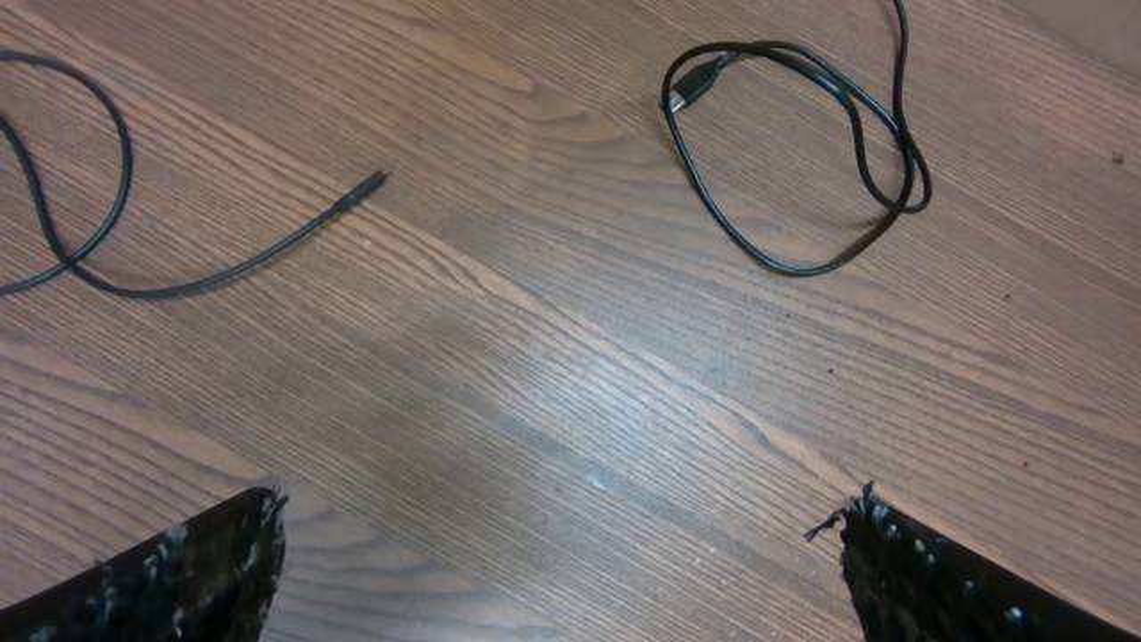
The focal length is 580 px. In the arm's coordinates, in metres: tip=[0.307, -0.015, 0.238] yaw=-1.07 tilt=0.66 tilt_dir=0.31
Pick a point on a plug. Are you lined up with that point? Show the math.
Plug: pixel (694, 86)
Spot straight below the gripper: (506, 458)
Gap right in the picture ≈ 0.117 m
Gap up in the picture ≈ 0.243 m
Picture right, in the arm's axes = (cos(yaw), sin(yaw)) = (cos(-1.07), sin(-1.07)) = (0.480, -0.877)
Picture up, in the arm's axes = (-sin(yaw), cos(yaw)) = (0.877, 0.480)
Move = gap right × picture right + gap up × picture up = 0.117 × (0.480, -0.877) + 0.243 × (0.877, 0.480) = (0.269, 0.014) m
New position = tip + move = (0.307, -0.015) + (0.269, 0.014) = (0.576, -0.001) m
Length of the move = √(0.269² + 0.014²) = 0.269 m
Lined up (within 0.02 m)? 0.269 ≥ 0.02, so no
